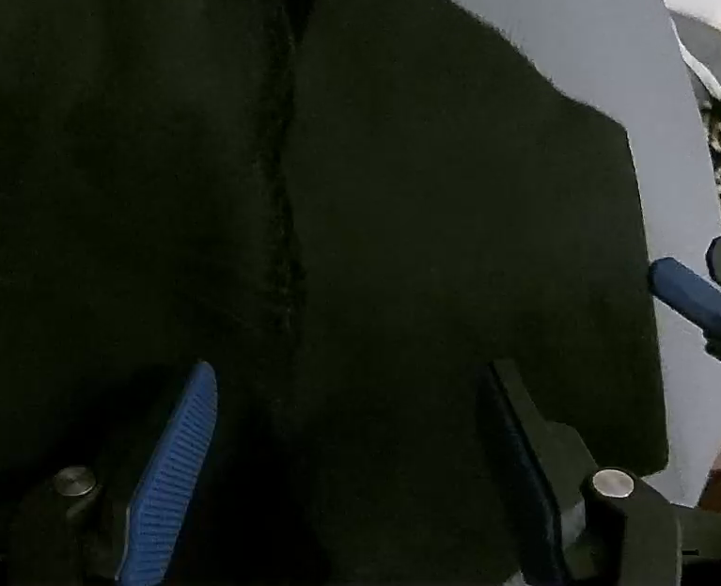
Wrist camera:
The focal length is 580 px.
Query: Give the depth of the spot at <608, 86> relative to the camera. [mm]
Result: 385
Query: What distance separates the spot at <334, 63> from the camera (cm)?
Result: 16.4
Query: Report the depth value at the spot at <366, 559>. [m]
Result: 0.146
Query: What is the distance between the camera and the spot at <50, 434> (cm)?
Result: 10.4
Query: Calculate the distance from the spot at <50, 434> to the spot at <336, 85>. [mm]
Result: 124
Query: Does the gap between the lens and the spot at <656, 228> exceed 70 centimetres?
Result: no
